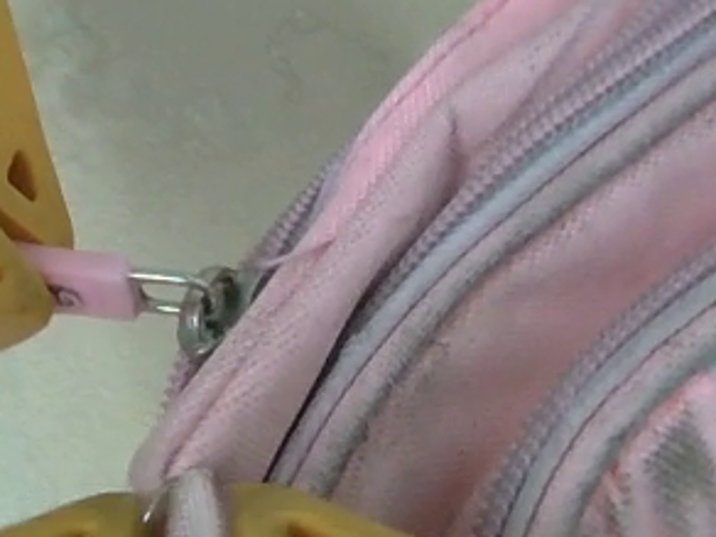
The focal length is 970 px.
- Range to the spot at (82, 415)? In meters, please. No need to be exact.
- 0.20 meters
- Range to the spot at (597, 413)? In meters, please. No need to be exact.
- 0.12 meters
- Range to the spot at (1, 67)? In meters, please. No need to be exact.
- 0.11 meters
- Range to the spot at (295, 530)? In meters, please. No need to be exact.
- 0.09 meters
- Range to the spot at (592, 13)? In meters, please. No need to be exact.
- 0.13 meters
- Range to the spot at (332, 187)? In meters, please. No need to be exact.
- 0.12 meters
